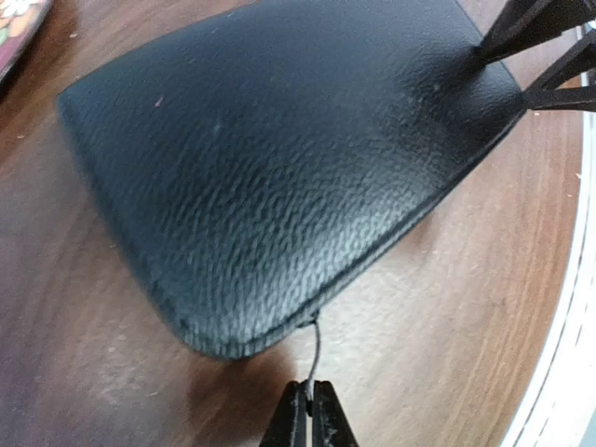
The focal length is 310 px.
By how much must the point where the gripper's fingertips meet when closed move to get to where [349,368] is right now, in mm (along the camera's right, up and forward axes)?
(16, -1, 24)

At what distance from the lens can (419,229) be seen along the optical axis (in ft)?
0.437

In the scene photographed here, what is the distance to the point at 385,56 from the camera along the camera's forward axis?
12.0 centimetres

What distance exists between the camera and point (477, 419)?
0.132 metres

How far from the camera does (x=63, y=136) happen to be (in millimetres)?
97

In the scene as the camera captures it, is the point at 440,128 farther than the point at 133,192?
Yes

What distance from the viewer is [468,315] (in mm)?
136

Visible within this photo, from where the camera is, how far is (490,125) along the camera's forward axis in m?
0.130

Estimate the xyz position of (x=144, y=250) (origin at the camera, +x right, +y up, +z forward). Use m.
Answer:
(-0.051, -0.006, 0.090)

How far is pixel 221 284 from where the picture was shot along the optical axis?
0.094 metres

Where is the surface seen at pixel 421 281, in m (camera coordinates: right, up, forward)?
(0.051, -0.022, 0.130)

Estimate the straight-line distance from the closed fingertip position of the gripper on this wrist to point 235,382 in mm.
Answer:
30

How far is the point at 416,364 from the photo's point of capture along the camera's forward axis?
0.410ft

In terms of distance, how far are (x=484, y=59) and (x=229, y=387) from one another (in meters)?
0.200

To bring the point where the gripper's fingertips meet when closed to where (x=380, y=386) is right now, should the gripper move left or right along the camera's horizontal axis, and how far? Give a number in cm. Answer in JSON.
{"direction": "right", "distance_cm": 3.0}

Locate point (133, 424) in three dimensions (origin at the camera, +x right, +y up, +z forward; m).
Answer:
(-0.065, -0.073, 0.091)

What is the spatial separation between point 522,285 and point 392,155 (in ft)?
0.385

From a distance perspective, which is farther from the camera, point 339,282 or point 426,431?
point 426,431

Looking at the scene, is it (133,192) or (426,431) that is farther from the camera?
(426,431)

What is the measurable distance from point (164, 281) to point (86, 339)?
0.143ft

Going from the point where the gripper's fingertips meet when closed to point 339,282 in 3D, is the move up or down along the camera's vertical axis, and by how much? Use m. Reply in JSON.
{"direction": "up", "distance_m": 0.036}

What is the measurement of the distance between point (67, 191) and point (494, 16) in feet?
1.027

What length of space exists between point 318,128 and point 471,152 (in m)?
0.071

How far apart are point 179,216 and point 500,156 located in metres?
0.172

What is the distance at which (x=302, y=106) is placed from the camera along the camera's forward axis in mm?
106
